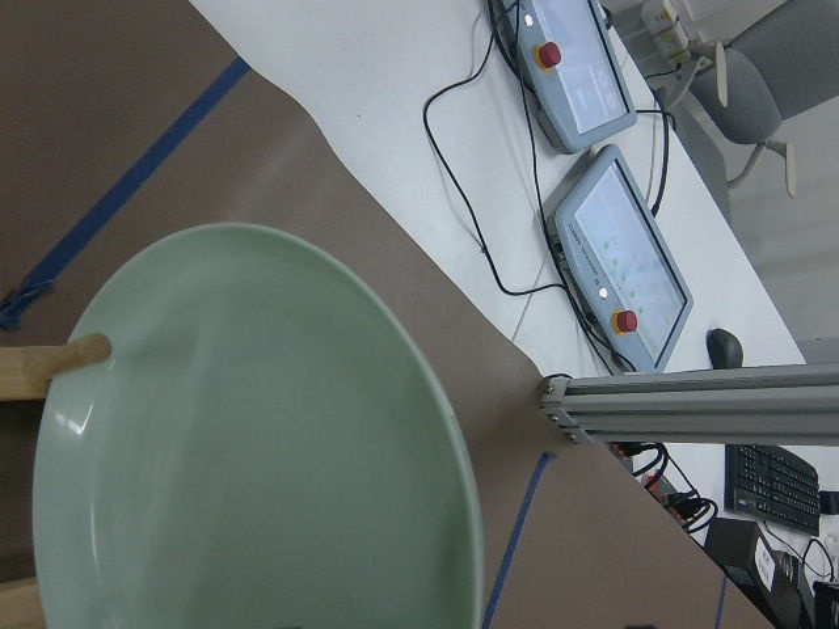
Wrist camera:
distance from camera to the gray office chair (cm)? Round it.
181 cm
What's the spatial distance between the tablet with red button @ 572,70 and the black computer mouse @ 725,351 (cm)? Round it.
55 cm
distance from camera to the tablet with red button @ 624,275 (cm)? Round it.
84 cm
